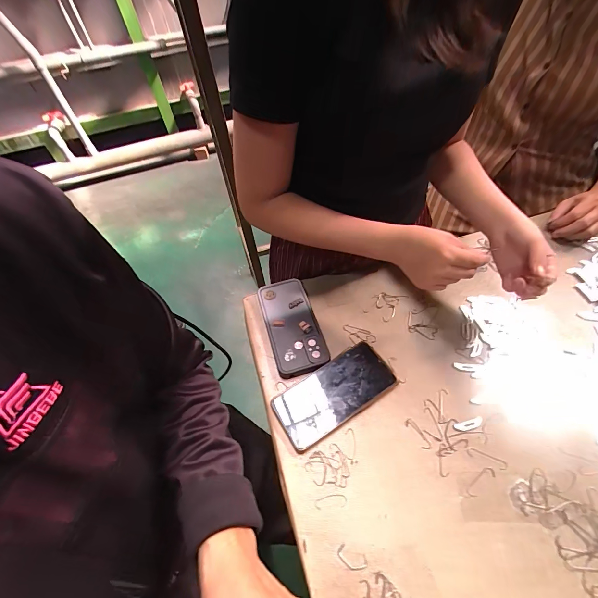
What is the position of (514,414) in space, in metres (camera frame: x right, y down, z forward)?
(0.279, 0.150, 0.391)

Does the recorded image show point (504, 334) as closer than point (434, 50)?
No

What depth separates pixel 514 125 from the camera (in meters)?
0.680

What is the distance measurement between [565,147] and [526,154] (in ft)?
0.270

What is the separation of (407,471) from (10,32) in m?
2.496

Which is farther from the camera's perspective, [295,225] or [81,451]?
[295,225]

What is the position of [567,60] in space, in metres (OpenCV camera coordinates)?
(0.539, -0.479, 0.607)

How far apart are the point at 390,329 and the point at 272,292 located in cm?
20.1

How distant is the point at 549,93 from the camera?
0.625 metres

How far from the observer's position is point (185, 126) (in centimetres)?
209.3

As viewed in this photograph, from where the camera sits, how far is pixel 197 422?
29.4 centimetres

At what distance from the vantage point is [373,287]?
1.743 feet

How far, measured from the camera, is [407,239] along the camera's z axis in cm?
37.1

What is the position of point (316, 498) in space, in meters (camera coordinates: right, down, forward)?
(0.020, 0.232, 0.352)

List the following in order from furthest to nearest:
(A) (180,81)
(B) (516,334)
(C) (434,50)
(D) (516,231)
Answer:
(A) (180,81) > (B) (516,334) > (D) (516,231) > (C) (434,50)

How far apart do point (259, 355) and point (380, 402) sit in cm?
18.8

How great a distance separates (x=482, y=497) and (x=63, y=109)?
2.479m

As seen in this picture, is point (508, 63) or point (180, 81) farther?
point (180, 81)

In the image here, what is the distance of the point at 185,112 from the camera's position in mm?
2053

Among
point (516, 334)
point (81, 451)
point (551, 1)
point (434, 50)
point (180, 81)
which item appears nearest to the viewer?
point (81, 451)

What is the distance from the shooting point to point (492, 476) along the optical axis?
354 millimetres

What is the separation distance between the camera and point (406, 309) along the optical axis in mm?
502

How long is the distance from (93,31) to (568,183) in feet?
7.636
